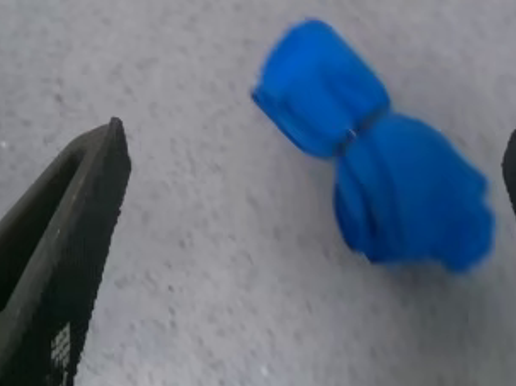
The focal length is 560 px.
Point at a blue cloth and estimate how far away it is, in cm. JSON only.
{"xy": [411, 213], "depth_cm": 29.8}
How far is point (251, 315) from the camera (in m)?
0.332
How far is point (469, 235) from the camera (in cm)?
29.6
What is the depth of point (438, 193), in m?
0.296
